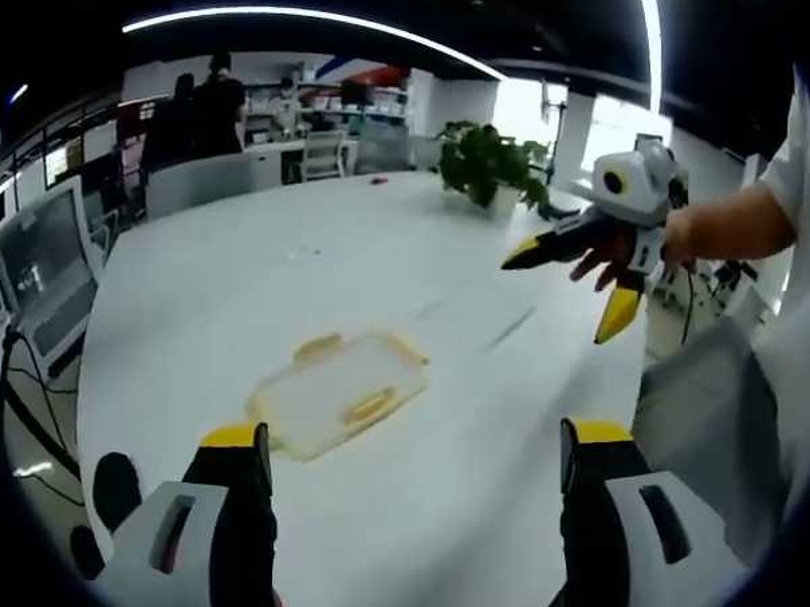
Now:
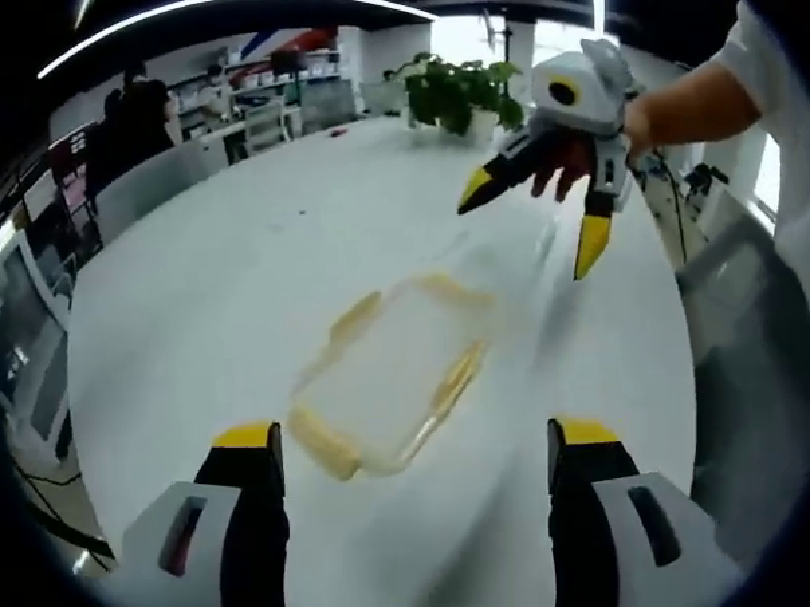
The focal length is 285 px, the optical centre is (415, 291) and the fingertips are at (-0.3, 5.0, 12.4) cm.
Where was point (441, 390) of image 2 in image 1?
[350, 415]
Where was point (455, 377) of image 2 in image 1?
[364, 409]
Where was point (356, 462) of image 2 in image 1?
[281, 444]
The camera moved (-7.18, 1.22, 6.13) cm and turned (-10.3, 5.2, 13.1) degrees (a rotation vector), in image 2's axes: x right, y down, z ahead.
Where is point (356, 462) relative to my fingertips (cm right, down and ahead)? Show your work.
In image 1: (281, 444)
Lens distortion: too large to triangulate
Depth by eye ≈ 16.6 cm
Right of the camera ≈ -4.1 cm
Down from the camera ≈ 11.7 cm
From the fingertips = (right, down, depth) - fingertips = (-4.1, 11.7, 16.6) - (-0.3, 5.0, 12.4) = (-3.8, 6.7, 4.2) cm
Between the fingers? no
